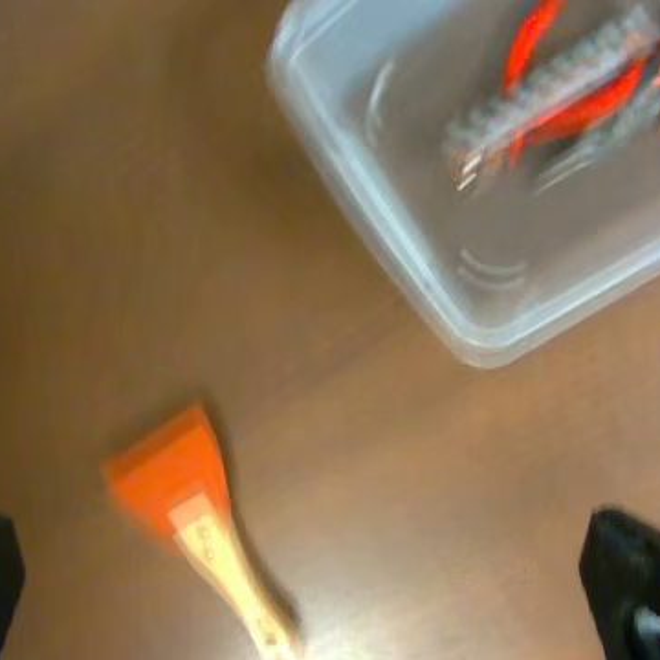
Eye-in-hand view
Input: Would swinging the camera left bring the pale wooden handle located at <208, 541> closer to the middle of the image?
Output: yes
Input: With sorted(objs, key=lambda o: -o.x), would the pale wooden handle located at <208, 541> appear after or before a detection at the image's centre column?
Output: after
